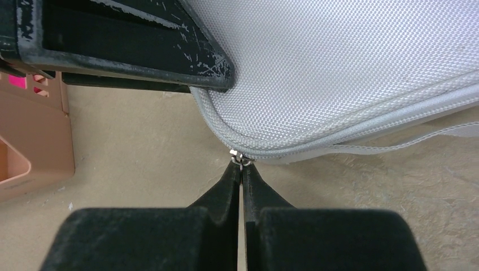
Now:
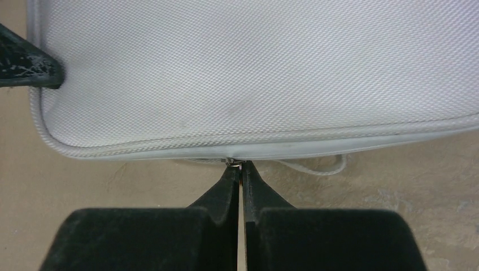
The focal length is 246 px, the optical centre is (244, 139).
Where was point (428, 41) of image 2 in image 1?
out of view
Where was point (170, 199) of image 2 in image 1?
hidden
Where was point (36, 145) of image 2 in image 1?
[139, 136]
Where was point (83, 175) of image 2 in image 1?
[177, 176]
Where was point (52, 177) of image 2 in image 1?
[147, 170]
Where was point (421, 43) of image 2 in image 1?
out of view
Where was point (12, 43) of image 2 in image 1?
moved
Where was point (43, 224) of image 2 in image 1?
hidden
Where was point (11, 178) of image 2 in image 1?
[110, 161]
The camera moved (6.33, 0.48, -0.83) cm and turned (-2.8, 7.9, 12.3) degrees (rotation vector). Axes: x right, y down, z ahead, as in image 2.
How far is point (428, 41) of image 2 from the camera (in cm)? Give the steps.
Match in image 1: out of view, so can't triangulate
Depth by eye ~ 11.1 cm
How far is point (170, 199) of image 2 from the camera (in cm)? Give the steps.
Match in image 1: hidden, so can't triangulate
Depth by eye ~ 20.7 cm
